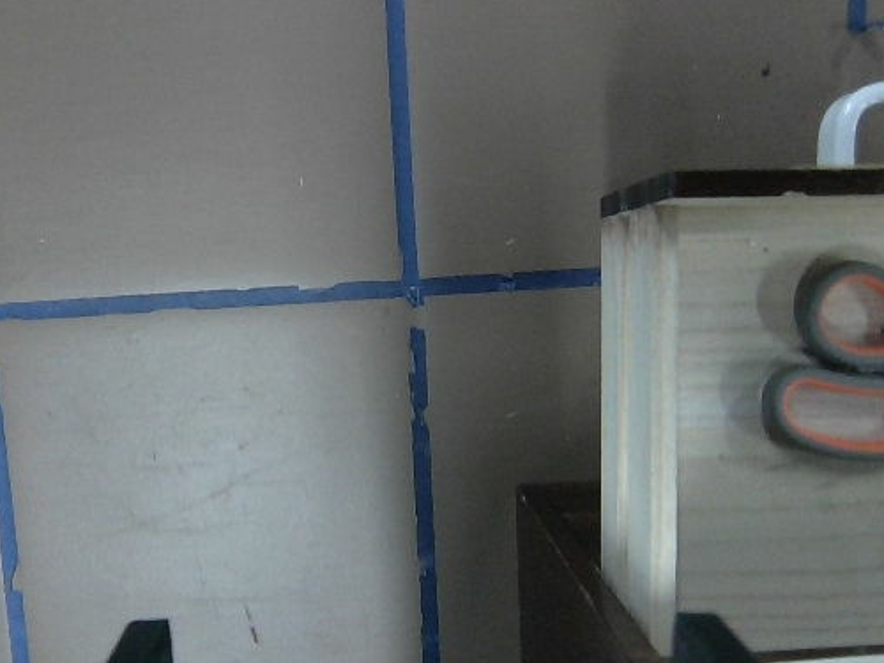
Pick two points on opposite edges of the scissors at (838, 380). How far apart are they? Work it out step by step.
Physical size ≈ 7.8 cm
Opposite edges: (838, 262), (838, 455)
Size in the image = 455 − 262 = 193 px
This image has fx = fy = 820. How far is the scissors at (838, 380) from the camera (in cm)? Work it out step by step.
Depth = focal length × physical size ÷ size in the image = 820 × 7.8 ÷ 193 = 33.1 cm
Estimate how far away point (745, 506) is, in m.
0.34
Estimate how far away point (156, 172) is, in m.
0.45
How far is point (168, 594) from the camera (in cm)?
47.6
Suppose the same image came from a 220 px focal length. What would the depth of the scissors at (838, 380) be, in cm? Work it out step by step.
Depth = focal length × physical size ÷ size in the image = 220 × 7.8 ÷ 193 = 8.9 cm
